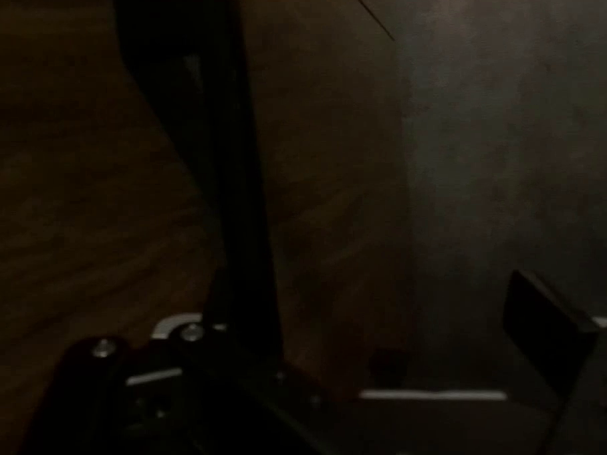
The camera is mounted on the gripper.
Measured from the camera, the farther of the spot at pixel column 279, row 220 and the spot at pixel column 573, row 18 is the spot at pixel column 573, row 18.
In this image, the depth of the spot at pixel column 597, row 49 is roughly seventy-four centimetres.
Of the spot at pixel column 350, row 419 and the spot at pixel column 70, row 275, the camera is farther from the spot at pixel column 70, row 275.
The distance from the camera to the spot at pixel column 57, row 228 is thirteen centimetres.
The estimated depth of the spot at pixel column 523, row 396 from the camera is eighty-five centimetres.
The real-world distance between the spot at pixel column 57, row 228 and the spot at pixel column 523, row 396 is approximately eighty-nine centimetres.
